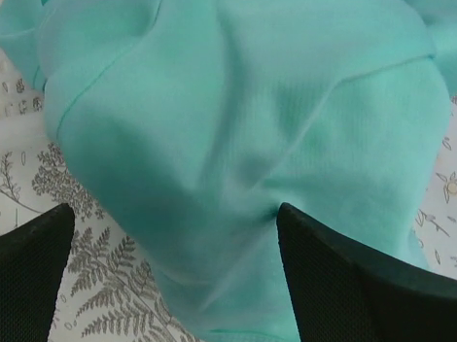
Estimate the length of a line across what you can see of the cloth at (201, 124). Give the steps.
Actual size: about 21.1 cm
Edge pixels: (3, 49), (417, 207)
Size in the image = sqrt((417 - 3)^2 + (207 - 49)^2) = 443 px
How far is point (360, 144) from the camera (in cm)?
13.4
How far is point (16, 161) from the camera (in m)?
0.253
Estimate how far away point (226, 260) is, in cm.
15.8
